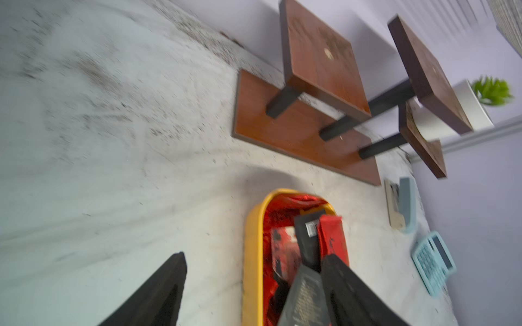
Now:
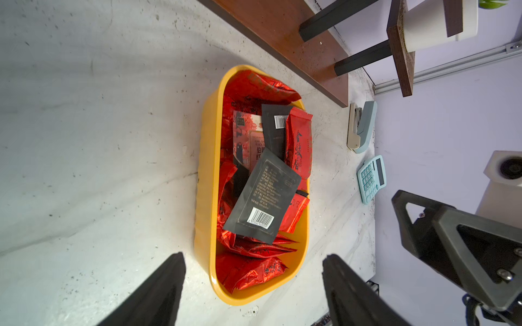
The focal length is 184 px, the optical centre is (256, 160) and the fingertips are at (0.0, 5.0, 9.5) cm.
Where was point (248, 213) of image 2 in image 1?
out of view
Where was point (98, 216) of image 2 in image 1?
out of view
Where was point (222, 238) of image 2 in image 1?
out of view
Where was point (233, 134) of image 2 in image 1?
[272, 250]
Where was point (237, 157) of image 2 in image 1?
[277, 271]
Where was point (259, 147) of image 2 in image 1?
[296, 257]
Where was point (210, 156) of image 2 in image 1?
[253, 273]
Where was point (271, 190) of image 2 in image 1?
[311, 305]
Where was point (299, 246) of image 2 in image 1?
out of view
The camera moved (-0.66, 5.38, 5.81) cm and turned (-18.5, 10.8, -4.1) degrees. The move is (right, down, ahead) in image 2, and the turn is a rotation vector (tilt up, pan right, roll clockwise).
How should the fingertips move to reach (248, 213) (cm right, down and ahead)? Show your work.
In image 1: out of view, so can't triangulate
Estimated depth ≈ 19.4 cm
Right of the camera ≈ -0.9 cm
Down from the camera ≈ 5.2 cm
From the fingertips = (right, down, depth) - fingertips = (-0.9, 5.2, 19.4) - (0.0, 5.0, 9.5) = (-0.9, 0.2, 9.9) cm
Would closing now pinch that exact spot? no
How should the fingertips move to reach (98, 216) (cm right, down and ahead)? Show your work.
In image 1: out of view, so can't triangulate
Estimated depth ≈ 16.6 cm
Right of the camera ≈ -14.4 cm
Down from the camera ≈ 4.7 cm
From the fingertips = (right, down, depth) - fingertips = (-14.4, 4.7, 16.6) - (0.0, 5.0, 9.5) = (-14.4, -0.3, 7.1) cm
Would closing now pinch that exact spot? no
